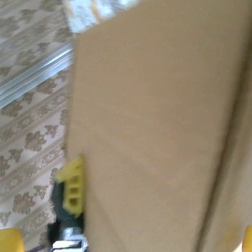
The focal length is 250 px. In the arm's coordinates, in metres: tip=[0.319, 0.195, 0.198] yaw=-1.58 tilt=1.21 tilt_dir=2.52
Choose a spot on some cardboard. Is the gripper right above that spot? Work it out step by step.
Cardboard: at (160, 119)
Going straight down, the gripper lands at: (197, 192)
Gap right in the picture: about -0.037 m
Gap up in the picture: about -0.019 m, after correcting for the viewing angle (in raw pixels, the point is above the landing spot)
Picture right, in the arm's axes = (cos(yaw), sin(yaw)) = (cos(-1.58), sin(-1.58)) = (-0.009, -1.000)
Picture up, in the arm's axes = (-sin(yaw), cos(yaw)) = (1.000, -0.009)
Move = gap right * picture right + gap up * picture up = -0.037 * (-0.009, -1.000) + (-0.019) * (1.000, -0.009) = (-0.019, 0.037) m
New position = tip + move = (0.319, 0.195) + (-0.019, 0.037) = (0.300, 0.232) m
Distance to move = sqrt((-0.019)^2 + 0.037^2) = 0.042 m
Lined up (within 0.02 m)? 0.042 >= 0.02, so no
